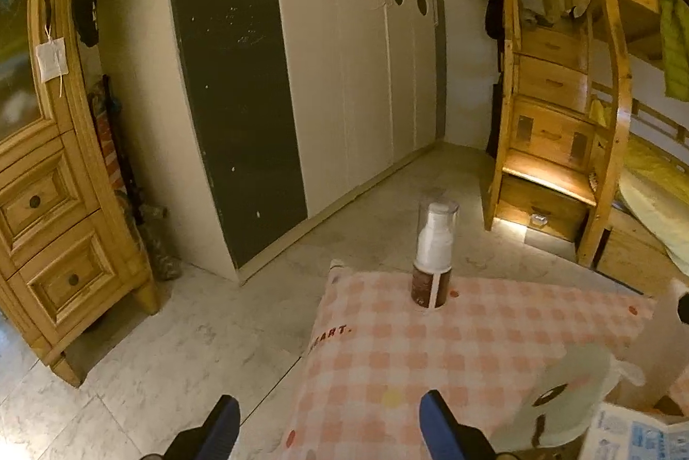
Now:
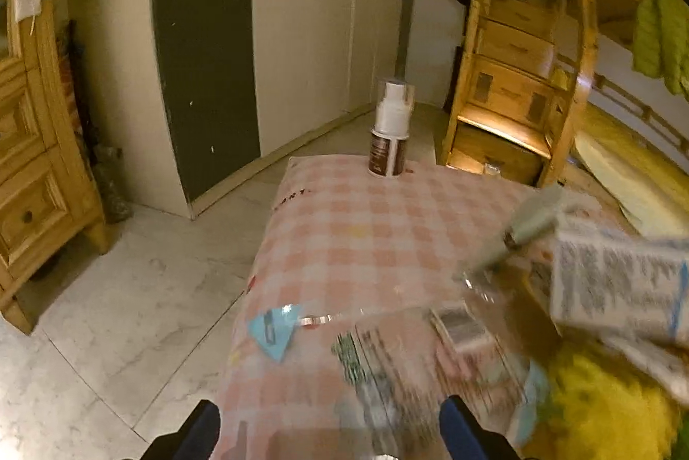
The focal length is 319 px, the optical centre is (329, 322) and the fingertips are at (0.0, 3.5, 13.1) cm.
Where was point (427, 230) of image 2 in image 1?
[465, 389]
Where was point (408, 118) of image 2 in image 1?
[450, 246]
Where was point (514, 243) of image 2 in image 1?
[540, 446]
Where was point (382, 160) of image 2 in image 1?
[425, 293]
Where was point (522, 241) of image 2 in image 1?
[548, 446]
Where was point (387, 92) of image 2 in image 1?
[428, 222]
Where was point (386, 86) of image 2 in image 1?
[428, 215]
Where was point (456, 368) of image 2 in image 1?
out of view
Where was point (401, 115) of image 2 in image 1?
[443, 247]
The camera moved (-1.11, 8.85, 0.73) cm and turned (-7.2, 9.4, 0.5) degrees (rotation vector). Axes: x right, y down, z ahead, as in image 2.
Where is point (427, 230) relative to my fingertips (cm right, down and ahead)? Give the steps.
Same point in image 1: (465, 389)
Lens distortion: too large to triangulate
Estimated depth ≈ 22.5 cm
Right of the camera ≈ 7.4 cm
Down from the camera ≈ -6.9 cm
From the fingertips = (right, down, depth) - fingertips = (7.4, -6.9, 22.5) - (0.0, 3.5, 13.1) = (7.4, -10.4, 9.4) cm
Is that point where the fingertips would close? no
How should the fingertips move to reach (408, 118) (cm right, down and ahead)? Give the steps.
Same point in image 1: (450, 246)
Lens distortion: too large to triangulate
Estimated depth ≈ 23.6 cm
Right of the camera ≈ 7.1 cm
Down from the camera ≈ -18.2 cm
From the fingertips = (right, down, depth) - fingertips = (7.1, -18.2, 23.6) - (0.0, 3.5, 13.1) = (7.1, -21.7, 10.5) cm
Is that point where the fingertips would close? no
